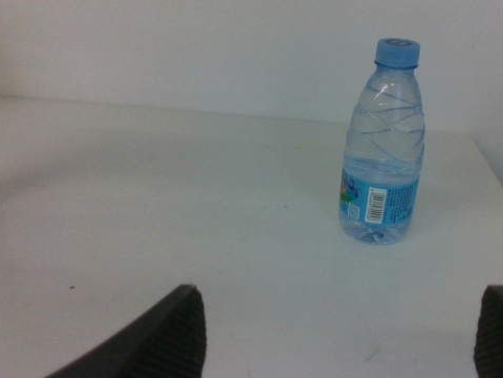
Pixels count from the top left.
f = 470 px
Would lining up on the blue cap located at (397, 51) mean heading right? Answer: Yes.
How far to the side of the end effector does the bottle located at (384, 152) lie? Answer: 43 millimetres to the right.
In the end effector frame, what up/down move lines me up with the blue cap located at (397, 51)? Answer: 43 millimetres up.
how far forward must the claw go to be level with the blue cap located at (397, 51) Answer: 262 millimetres.
